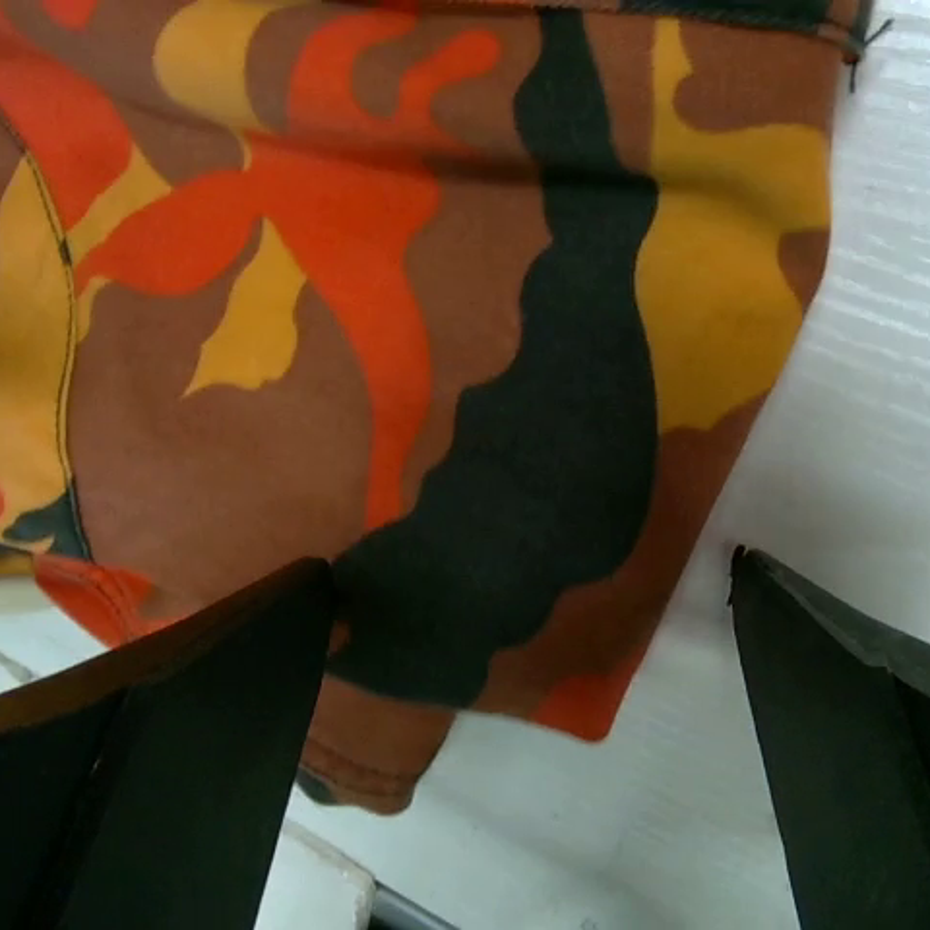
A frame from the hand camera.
### am I lined up on the cloth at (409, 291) to within 1 inch
Return JSON.
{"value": false}

